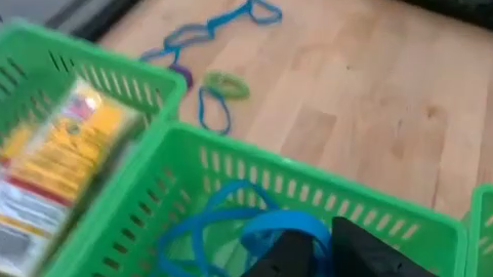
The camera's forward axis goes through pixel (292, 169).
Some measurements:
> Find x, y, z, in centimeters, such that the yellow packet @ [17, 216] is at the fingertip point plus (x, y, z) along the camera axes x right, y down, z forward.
(-12.1, 0.0, 2.3)
